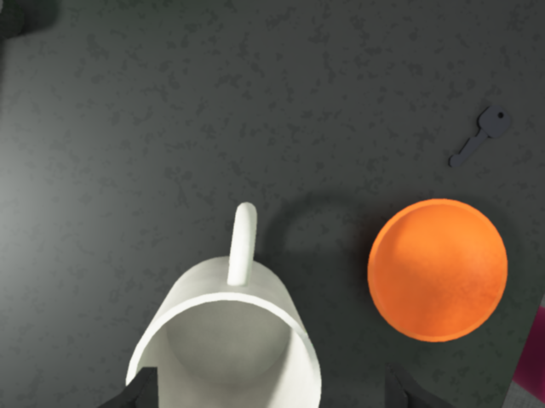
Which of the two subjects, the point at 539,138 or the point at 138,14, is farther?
the point at 539,138

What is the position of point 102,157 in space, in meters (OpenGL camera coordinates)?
(-0.102, 0.028, -0.270)

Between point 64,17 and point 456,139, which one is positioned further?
point 456,139

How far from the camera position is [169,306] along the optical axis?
0.198 metres

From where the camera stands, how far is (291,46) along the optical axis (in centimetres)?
27.5

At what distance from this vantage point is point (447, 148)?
0.940ft

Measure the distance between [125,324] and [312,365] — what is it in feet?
0.446

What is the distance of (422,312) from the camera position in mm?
284

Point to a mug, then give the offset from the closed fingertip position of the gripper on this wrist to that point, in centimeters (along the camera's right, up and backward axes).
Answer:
(230, 336), offset (-2.6, -1.8, -12.2)

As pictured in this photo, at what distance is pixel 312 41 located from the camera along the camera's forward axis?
0.906 feet

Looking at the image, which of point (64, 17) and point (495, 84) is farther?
point (495, 84)

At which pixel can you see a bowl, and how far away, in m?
(437, 270), 0.286 m

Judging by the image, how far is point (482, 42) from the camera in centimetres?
28.5

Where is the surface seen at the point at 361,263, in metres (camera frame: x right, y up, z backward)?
(0.057, -0.038, -0.286)

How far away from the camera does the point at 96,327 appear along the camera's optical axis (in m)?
0.275

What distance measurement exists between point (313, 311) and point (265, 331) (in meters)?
0.033

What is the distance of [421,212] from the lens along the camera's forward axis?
274 mm

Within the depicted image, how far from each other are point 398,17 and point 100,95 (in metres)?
0.190

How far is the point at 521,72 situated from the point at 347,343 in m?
0.207
